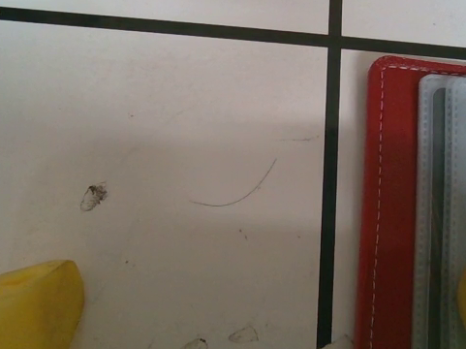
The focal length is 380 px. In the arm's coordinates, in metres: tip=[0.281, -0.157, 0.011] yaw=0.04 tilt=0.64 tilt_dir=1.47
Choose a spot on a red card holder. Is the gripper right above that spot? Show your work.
Red card holder: at (384, 328)
Going straight down, the gripper lands at: (267, 276)
Error right in the picture ≈ 0.029 m
Error up in the picture ≈ -0.013 m
Picture right, in the arm's axes = (cos(yaw), sin(yaw)) = (cos(0.04), sin(0.04)) = (0.999, 0.040)
Picture up, in the arm's axes = (-sin(yaw), cos(yaw)) = (-0.040, 0.999)
Move = error right · picture right + error up · picture up = 0.029 · (0.999, 0.040) + (-0.013) · (-0.040, 0.999) = (0.029, -0.012) m
New position = tip + move = (0.281, -0.157) + (0.029, -0.012) = (0.310, -0.169) m
Distance to move = √(0.029² + (-0.012)²) = 0.031 m
Lined up (within 0.02 m)? 0.031 ≥ 0.02, so no
